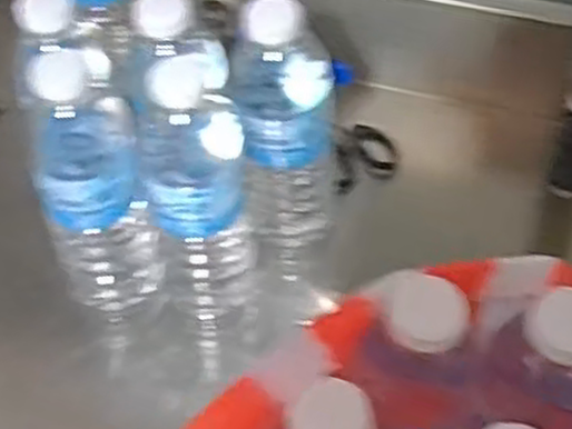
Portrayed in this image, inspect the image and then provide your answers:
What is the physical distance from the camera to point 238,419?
0.381 metres

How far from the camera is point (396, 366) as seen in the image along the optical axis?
0.388 meters

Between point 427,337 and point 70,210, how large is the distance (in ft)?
0.796

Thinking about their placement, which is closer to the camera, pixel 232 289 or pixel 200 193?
pixel 200 193

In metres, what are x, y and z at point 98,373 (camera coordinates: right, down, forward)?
(-0.134, 0.113, 0.645)

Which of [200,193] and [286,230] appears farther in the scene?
[286,230]

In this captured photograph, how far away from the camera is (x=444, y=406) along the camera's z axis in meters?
0.394

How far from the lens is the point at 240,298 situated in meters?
0.617

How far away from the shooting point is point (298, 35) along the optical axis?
0.511 meters

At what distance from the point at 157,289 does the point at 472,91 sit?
30.4 cm

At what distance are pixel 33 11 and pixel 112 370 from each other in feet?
0.868

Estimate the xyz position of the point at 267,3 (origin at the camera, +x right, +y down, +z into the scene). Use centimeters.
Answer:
(-1.0, -11.9, 49.6)

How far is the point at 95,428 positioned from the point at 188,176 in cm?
25.0

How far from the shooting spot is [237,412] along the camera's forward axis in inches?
14.97

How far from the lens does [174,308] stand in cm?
61.3

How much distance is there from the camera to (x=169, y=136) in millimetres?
488

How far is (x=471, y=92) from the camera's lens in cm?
72.1

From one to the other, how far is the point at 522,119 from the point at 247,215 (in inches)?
10.42

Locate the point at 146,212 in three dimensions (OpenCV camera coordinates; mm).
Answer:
(-87, -1, 555)

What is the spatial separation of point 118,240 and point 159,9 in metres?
0.151

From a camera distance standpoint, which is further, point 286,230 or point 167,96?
point 286,230
